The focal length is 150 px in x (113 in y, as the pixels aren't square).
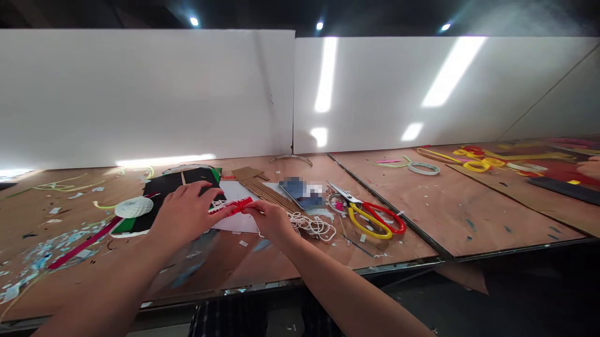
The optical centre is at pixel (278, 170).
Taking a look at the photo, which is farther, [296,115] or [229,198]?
[296,115]

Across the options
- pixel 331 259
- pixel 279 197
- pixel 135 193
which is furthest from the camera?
pixel 135 193

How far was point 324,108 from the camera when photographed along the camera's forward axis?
579mm

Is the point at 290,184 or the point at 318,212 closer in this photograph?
the point at 318,212

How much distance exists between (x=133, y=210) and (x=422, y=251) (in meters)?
0.647

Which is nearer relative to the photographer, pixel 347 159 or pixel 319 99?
pixel 319 99

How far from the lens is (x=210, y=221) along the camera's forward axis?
0.235 metres

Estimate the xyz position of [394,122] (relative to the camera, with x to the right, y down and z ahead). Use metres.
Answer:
(0.518, -0.285, 0.663)

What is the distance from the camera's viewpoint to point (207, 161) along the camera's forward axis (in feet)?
2.212

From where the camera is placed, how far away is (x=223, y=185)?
0.506m

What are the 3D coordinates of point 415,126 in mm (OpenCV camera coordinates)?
(642, -277, 693)

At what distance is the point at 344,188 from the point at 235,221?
341mm

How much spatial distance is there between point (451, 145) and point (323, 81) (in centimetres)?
86.8

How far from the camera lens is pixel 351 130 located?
663 millimetres

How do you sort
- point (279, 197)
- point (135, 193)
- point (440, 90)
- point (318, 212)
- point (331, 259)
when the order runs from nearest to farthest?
point (331, 259), point (318, 212), point (279, 197), point (135, 193), point (440, 90)

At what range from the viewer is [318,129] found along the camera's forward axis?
63.1 cm

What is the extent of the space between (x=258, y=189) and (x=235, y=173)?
0.508 ft

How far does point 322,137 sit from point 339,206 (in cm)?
41.7

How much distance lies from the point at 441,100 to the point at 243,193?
3.151 ft

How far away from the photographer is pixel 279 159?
66.6 centimetres

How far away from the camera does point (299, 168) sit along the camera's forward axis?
58.9 centimetres

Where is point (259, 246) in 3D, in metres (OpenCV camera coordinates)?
(-0.039, 0.202, 0.301)

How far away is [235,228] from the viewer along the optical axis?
345 millimetres
